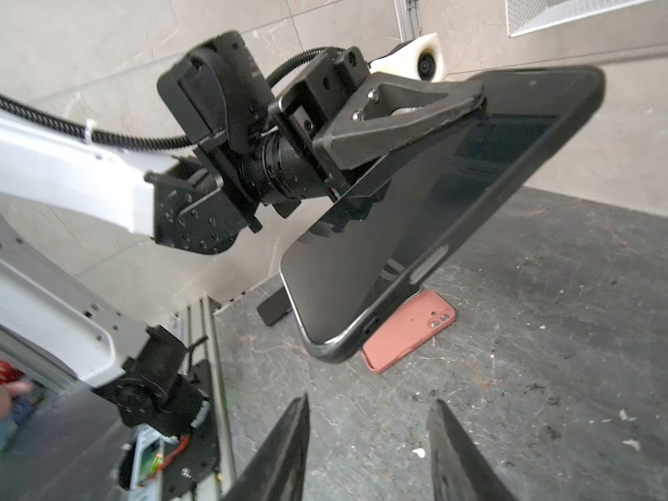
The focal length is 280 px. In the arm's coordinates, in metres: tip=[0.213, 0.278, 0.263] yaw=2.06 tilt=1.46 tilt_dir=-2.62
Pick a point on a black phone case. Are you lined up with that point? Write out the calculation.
Black phone case: pixel (428, 266)
Going straight down, the gripper lands: below the picture
Error right in the picture ≈ 0.031 m
Error up in the picture ≈ 0.029 m
Picture right, in the arm's axes = (cos(yaw), sin(yaw)) = (cos(2.06), sin(2.06)) = (-0.470, 0.883)
Picture up, in the arm's axes = (-sin(yaw), cos(yaw)) = (-0.883, -0.470)
Move = error right * picture right + error up * picture up = 0.031 * (-0.470, 0.883) + 0.029 * (-0.883, -0.470) = (-0.040, 0.014) m
New position = tip + move = (0.213, 0.278) + (-0.040, 0.014) = (0.173, 0.292) m
Distance to move = sqrt((-0.040)^2 + 0.014^2) = 0.042 m
Lined up (within 0.02 m)? 0.042 >= 0.02, so no
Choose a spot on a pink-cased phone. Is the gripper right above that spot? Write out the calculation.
Pink-cased phone: pixel (408, 330)
Going straight down, the gripper lands: below the picture
Error right in the picture ≈ -0.002 m
Error up in the picture ≈ 0.243 m
Picture right, in the arm's axes = (cos(yaw), sin(yaw)) = (cos(2.06), sin(2.06)) = (-0.470, 0.883)
Picture up, in the arm's axes = (-sin(yaw), cos(yaw)) = (-0.883, -0.470)
Move = error right * picture right + error up * picture up = -0.002 * (-0.470, 0.883) + 0.243 * (-0.883, -0.470) = (-0.214, -0.116) m
New position = tip + move = (0.213, 0.278) + (-0.214, -0.116) = (-0.001, 0.162) m
Distance to move = sqrt((-0.214)^2 + (-0.116)^2) = 0.243 m
Lined up (within 0.02 m)? 0.243 >= 0.02, so no
